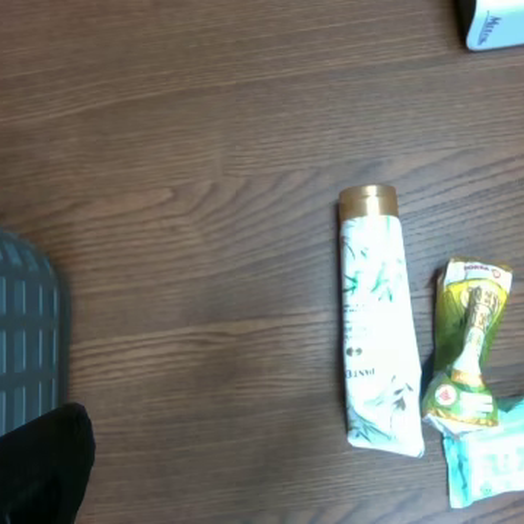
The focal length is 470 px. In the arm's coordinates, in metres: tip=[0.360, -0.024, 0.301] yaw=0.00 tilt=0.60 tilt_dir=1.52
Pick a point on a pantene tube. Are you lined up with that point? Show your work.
Pantene tube: at (379, 336)
Going straight down, the gripper lands at: (317, 355)
Error right in the image ≈ 0.047 m
Error up in the image ≈ 0.017 m
Image right, in the arm's axes = (cos(yaw), sin(yaw)) = (cos(0.00), sin(0.00)) = (1.000, 0.000)
Image up, in the arm's axes = (-sin(yaw), cos(yaw)) = (0.000, 1.000)
Move = error right × image right + error up × image up = 0.047 × (1.000, 0.000) + 0.017 × (0.000, 1.000) = (0.047, 0.017) m
Goal = tip + move = (0.360, -0.024) + (0.047, 0.017) = (0.407, -0.007) m
Distance to move = √(0.047² + 0.017²) = 0.050 m
Lined up (within 0.02 m)? 0.050 ≥ 0.02, so no
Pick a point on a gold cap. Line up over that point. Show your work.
Gold cap: at (366, 201)
Going straight down, the gripper lands at: (317, 355)
Error right in the image ≈ 0.037 m
Error up in the image ≈ 0.123 m
Image right, in the arm's axes = (cos(yaw), sin(yaw)) = (cos(0.00), sin(0.00)) = (1.000, 0.000)
Image up, in the arm's axes = (-sin(yaw), cos(yaw)) = (0.000, 1.000)
Move = error right × image right + error up × image up = 0.037 × (1.000, 0.000) + 0.123 × (0.000, 1.000) = (0.037, 0.123) m
Goal = tip + move = (0.360, -0.024) + (0.037, 0.123) = (0.397, 0.099) m
Distance to move = √(0.037² + 0.123²) = 0.128 m
Lined up already (within 0.02 m)? 0.128 ≥ 0.02, so no
